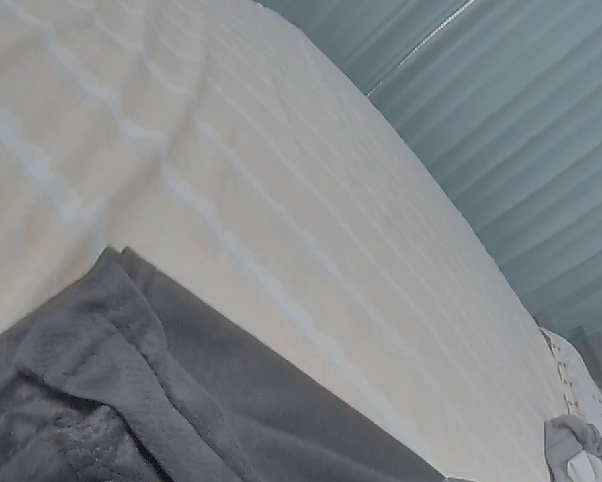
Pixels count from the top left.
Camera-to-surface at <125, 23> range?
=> 0.31 m
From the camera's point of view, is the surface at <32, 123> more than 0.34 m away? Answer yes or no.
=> no
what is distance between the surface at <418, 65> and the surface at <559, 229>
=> 0.93 m
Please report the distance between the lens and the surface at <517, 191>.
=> 1.43 m
